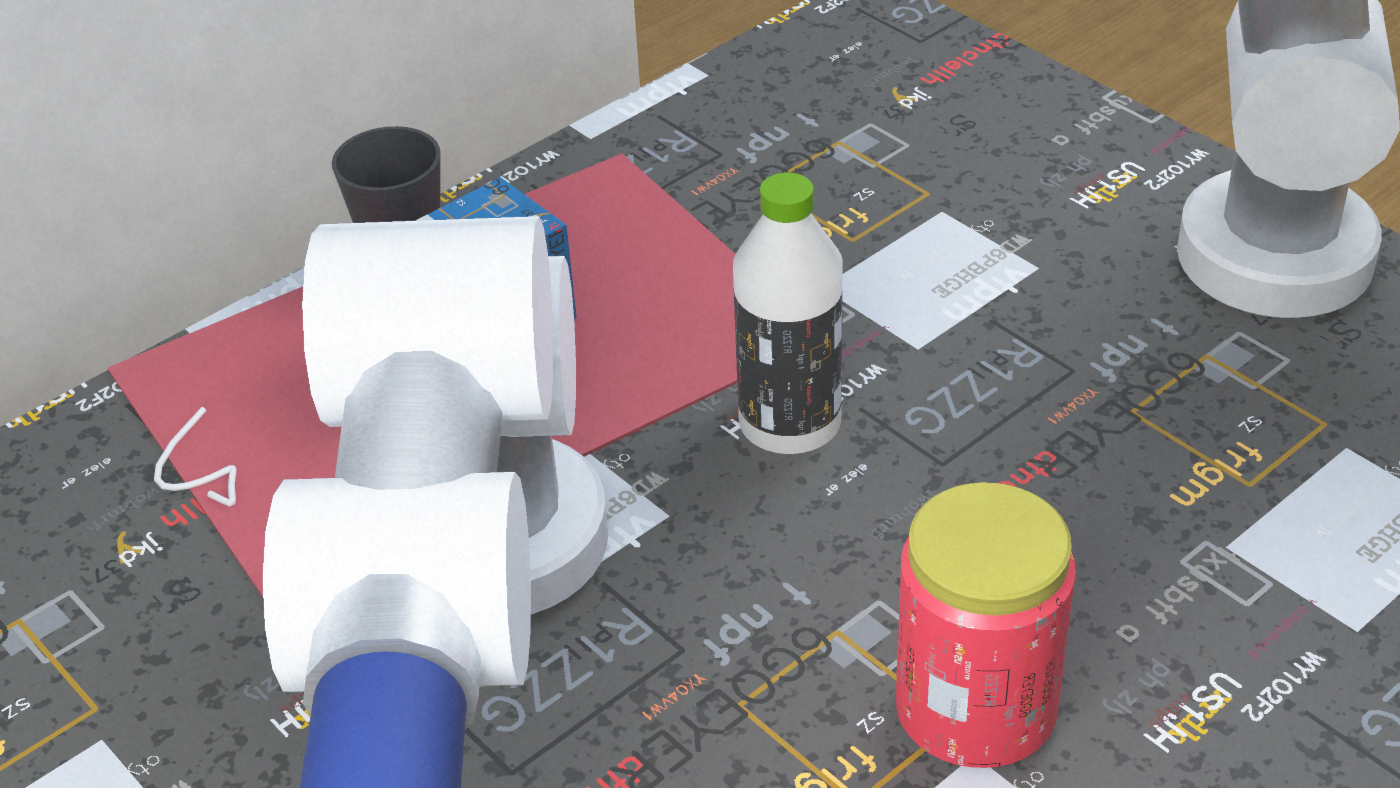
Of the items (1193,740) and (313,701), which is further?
(1193,740)

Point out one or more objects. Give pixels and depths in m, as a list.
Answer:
- bottle (788, 323): 1.151 m
- cup (388, 168): 1.366 m

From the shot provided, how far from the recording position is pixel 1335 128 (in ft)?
3.944

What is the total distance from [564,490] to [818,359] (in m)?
0.168

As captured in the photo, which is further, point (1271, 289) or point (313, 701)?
point (1271, 289)

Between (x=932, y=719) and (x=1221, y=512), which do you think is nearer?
(x=932, y=719)

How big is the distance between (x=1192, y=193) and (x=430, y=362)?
65.0cm

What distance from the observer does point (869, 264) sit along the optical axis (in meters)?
1.354

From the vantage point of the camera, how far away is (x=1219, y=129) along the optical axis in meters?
2.730

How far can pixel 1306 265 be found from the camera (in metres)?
1.280

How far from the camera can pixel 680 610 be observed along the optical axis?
1132 mm

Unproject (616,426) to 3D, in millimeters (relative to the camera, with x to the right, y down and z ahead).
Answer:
(-52, 20, 1242)

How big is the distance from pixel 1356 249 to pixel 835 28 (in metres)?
0.468

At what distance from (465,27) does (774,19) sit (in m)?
0.361

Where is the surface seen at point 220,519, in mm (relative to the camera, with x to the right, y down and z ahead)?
(-287, 75, 1196)

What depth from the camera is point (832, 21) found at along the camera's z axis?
1581 mm

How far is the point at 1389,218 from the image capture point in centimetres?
257.1

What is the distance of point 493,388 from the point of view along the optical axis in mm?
906
